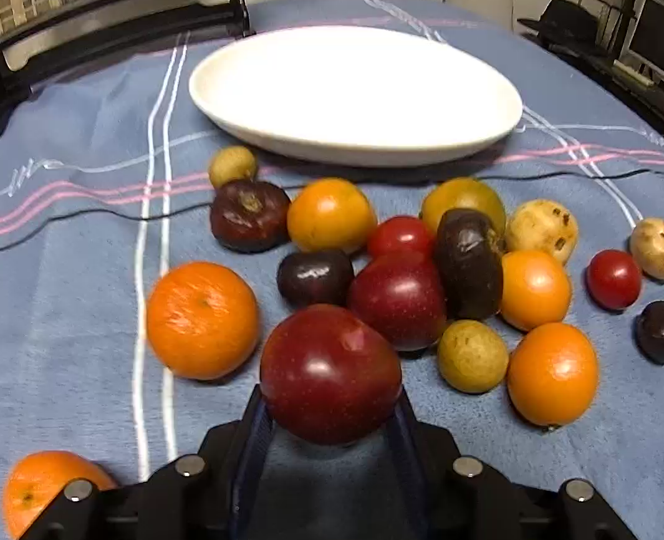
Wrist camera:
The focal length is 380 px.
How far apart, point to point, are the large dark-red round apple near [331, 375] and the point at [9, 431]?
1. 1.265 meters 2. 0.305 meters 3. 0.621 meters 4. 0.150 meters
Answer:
4
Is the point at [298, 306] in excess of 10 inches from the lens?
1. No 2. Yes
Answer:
1
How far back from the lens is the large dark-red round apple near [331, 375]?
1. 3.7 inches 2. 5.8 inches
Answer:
1
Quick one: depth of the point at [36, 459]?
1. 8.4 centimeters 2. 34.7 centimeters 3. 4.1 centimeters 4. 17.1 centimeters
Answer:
1
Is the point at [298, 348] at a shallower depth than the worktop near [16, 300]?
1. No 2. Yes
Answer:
2
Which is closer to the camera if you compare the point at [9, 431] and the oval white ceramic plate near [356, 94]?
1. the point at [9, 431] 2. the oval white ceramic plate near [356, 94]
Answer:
1
